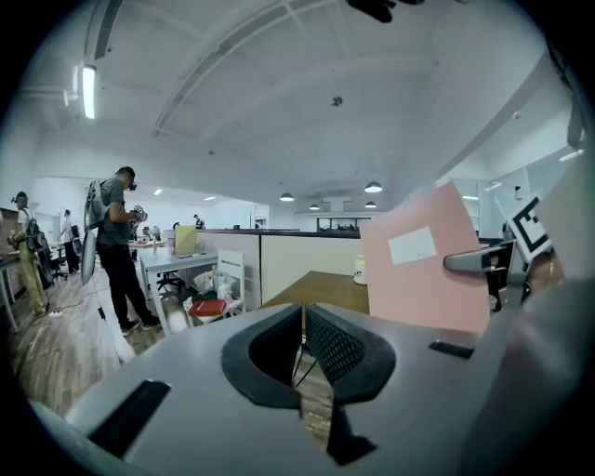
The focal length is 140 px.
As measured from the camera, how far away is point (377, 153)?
354.6 centimetres

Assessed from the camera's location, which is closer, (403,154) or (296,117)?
(296,117)

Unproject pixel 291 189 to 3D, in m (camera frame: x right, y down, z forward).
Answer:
(-0.370, -2.125, 6.303)

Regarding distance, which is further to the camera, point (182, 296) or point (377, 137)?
point (377, 137)

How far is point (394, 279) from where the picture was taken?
257 millimetres

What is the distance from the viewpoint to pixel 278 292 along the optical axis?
1153 millimetres

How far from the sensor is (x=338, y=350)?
68mm

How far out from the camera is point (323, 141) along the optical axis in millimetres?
3340

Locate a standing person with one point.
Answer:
[113,246]

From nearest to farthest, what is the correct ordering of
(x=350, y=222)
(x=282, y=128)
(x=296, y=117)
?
(x=296, y=117) < (x=282, y=128) < (x=350, y=222)

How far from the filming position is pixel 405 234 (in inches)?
9.75

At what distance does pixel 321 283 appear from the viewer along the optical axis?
0.79 metres

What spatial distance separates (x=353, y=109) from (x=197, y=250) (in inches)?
143.01

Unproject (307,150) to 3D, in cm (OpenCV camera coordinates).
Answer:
(22.7, -247.6, 371.8)

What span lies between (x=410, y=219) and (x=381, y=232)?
2.86 inches

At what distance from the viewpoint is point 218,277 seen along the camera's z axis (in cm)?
110.0

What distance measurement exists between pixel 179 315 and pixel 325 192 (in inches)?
259.50

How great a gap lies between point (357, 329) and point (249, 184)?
5274mm
